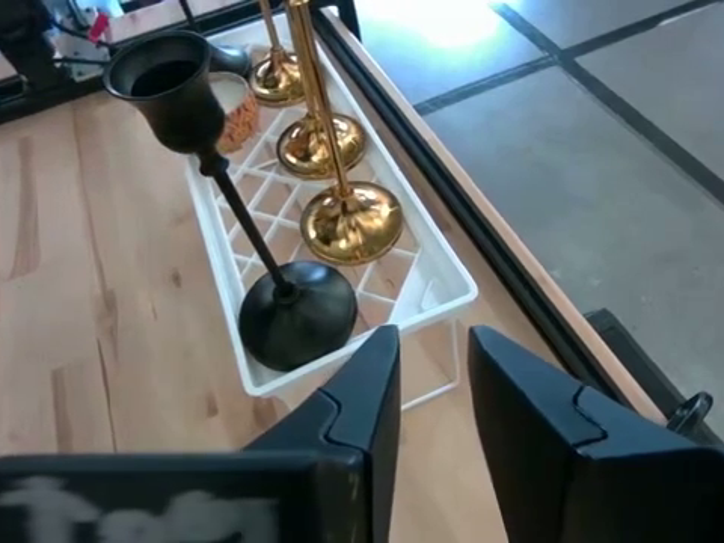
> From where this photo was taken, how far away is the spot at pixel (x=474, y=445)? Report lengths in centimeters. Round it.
Depth: 38 centimeters.
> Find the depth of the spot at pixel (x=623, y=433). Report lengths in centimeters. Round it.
6 centimeters, roughly.
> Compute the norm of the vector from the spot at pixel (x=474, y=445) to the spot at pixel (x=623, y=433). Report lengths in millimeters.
I'd say 341 millimeters.
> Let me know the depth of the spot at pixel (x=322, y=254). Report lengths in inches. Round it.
About 12 inches from the camera.
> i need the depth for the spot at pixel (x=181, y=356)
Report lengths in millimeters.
The camera is 455 millimeters from the spot at pixel (x=181, y=356).
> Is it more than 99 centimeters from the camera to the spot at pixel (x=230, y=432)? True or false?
False.
